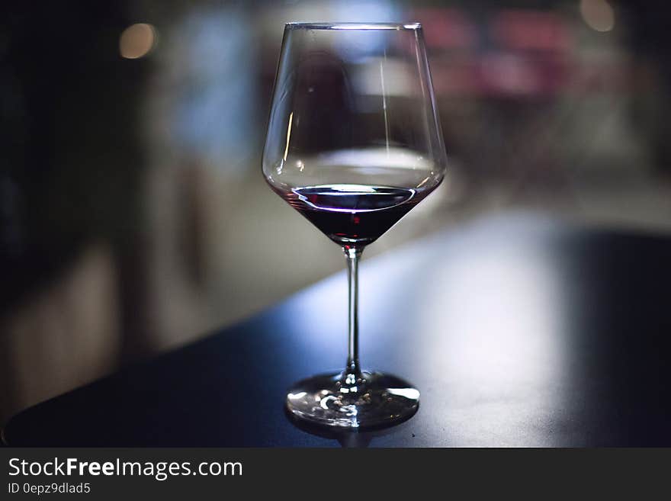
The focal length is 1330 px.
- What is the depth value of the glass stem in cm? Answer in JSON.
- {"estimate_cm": 77.2}
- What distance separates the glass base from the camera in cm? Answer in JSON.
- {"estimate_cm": 76.6}
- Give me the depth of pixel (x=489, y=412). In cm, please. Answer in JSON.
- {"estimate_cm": 75.1}
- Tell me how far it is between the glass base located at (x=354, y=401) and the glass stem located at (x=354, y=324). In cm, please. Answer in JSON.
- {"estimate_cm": 4.5}
